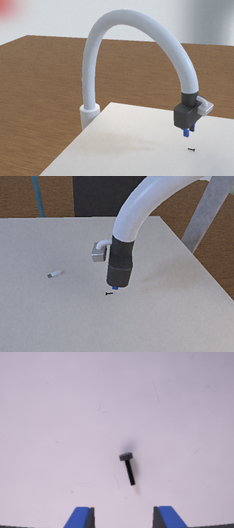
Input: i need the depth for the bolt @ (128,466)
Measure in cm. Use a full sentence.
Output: The z-distance from the camera to the bolt @ (128,466) is 16 cm.
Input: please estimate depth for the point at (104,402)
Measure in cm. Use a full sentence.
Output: The depth at the point at (104,402) is 16 cm.
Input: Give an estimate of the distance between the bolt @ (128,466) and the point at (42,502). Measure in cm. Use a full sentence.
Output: The bolt @ (128,466) and the point at (42,502) are 8 cm apart.
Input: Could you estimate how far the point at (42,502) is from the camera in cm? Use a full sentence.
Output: From the lens, the point at (42,502) is about 17 cm away.
